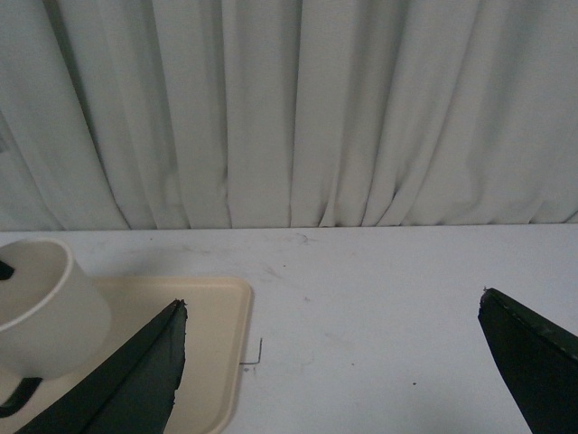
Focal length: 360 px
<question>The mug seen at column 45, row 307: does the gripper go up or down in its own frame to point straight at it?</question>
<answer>Down</answer>
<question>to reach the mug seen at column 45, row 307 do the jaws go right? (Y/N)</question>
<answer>N</answer>
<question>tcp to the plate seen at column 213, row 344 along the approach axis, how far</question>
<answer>20.6 centimetres</answer>
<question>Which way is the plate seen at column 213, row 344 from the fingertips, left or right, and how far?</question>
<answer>Left by 9.4 centimetres</answer>
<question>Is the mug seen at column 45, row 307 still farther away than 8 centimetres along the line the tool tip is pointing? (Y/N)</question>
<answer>Y</answer>
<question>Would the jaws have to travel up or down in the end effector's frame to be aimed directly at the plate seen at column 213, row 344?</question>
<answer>Down</answer>
